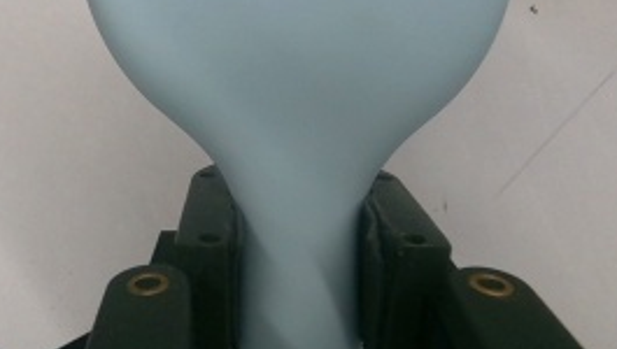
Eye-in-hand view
Judging from the image, how far is the surface at (583, 36) from the hairbrush at (294, 89)? Use m.
Answer:
0.174 m
Compute the norm of the vector from the surface at (17, 240) to the surface at (199, 294). Use m.
Answer:
0.112 m
Give me the range from the camera to the hairbrush at (294, 89). Use m.
Answer:
0.083 m
